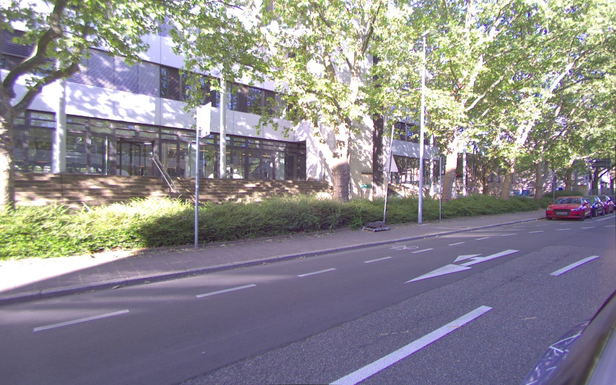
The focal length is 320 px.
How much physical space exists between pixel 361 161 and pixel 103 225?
771 inches

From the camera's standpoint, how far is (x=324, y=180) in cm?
2320

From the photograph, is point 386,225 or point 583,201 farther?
point 583,201

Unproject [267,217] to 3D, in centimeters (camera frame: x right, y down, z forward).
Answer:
(-114, 87, 1003)

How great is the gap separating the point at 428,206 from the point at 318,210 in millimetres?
7631

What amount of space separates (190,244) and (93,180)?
8503mm

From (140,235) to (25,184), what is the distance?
8184mm

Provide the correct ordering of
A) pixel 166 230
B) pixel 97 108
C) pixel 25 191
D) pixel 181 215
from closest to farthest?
pixel 166 230 < pixel 181 215 < pixel 25 191 < pixel 97 108

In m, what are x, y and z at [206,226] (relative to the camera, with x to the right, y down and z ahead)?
(-2.65, 1.00, 8.68)

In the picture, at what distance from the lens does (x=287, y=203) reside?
35.2 feet

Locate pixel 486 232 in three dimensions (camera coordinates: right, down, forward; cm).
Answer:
(715, 164, 1250)

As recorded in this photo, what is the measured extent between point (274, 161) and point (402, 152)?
15.8 m

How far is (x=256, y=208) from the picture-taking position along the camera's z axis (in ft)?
35.3

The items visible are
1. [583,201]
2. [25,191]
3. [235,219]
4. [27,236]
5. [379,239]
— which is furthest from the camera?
[583,201]

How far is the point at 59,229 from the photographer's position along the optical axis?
680cm

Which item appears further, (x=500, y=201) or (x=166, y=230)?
(x=500, y=201)

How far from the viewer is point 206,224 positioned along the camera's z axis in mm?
8665

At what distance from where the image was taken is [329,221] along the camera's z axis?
11364 millimetres

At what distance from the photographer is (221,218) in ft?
30.8

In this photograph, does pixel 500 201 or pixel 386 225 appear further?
pixel 500 201

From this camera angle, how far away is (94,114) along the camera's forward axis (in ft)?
58.3

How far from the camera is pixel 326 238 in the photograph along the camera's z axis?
1012 cm

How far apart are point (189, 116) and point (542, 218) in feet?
76.7
